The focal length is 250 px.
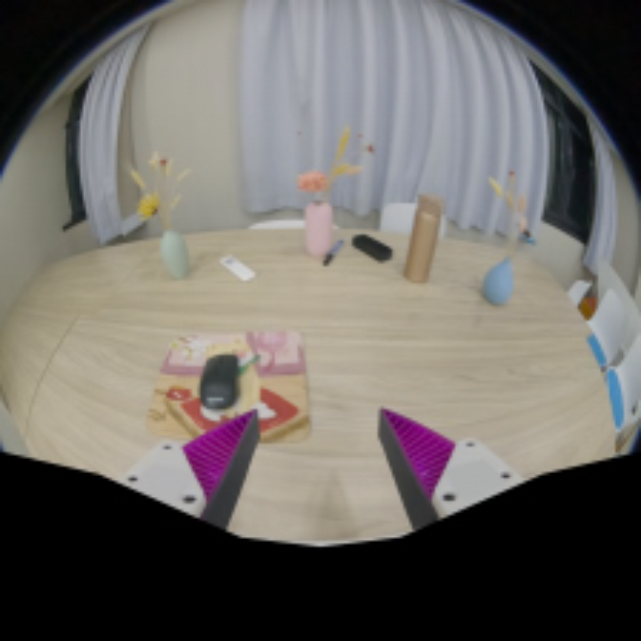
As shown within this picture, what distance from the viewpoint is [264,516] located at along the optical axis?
22.1cm

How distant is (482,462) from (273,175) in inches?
48.95

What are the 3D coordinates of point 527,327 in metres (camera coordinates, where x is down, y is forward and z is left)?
(0.020, 0.470, -0.527)

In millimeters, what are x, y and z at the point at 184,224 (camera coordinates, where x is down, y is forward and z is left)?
(-538, 1191, 771)

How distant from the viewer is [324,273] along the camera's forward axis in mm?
600

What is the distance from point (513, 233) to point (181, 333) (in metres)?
0.73

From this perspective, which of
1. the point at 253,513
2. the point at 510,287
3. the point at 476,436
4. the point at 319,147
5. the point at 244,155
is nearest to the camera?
the point at 253,513

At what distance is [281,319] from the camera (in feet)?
1.57

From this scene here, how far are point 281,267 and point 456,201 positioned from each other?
1.04m

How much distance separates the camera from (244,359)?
0.40 metres

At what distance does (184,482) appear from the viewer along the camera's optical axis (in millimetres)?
67

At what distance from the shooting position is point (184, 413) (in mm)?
315

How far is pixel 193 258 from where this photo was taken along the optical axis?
2.181ft

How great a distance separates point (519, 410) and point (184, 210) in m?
1.57

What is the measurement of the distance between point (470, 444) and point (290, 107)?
3.997ft

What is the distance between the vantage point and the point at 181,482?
0.07m

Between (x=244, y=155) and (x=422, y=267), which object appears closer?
(x=422, y=267)

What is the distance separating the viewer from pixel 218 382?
1.069 feet

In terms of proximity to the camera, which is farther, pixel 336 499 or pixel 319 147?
pixel 319 147

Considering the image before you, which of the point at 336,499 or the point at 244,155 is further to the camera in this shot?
the point at 244,155

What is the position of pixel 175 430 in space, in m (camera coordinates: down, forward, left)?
(0.161, 0.292, 0.210)

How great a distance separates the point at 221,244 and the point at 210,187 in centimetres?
61.2

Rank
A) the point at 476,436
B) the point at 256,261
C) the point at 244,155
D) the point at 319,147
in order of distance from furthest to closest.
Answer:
the point at 244,155, the point at 319,147, the point at 256,261, the point at 476,436
